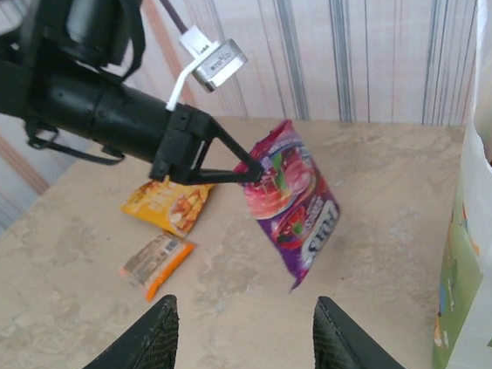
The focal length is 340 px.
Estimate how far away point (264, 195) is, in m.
0.34
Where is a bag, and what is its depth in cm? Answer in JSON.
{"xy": [490, 252], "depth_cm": 17.1}
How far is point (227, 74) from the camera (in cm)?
28.3
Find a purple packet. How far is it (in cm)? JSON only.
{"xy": [291, 200], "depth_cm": 34.8}
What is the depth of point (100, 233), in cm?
61.4
